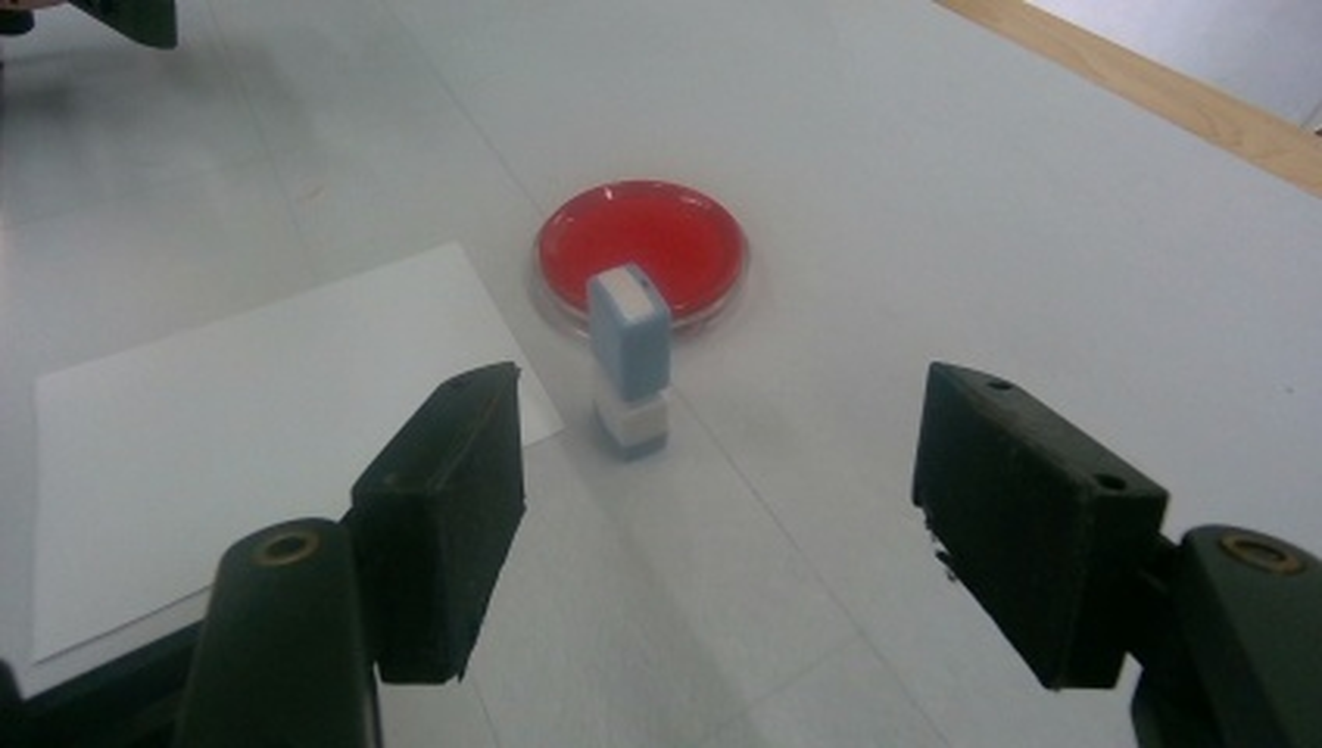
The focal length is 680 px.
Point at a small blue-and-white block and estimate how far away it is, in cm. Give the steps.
Position in the image: (625, 303)
Endpoints: (629, 266), (629, 400)
Span in the image = 400 - 266 = 134 px
True span: about 3.6 cm
Distance from the camera = focal length * true span / span in the image = 680 * 3.6 / 134 = 18.3 cm
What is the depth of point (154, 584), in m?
0.18
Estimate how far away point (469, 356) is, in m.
0.23
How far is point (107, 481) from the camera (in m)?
0.20
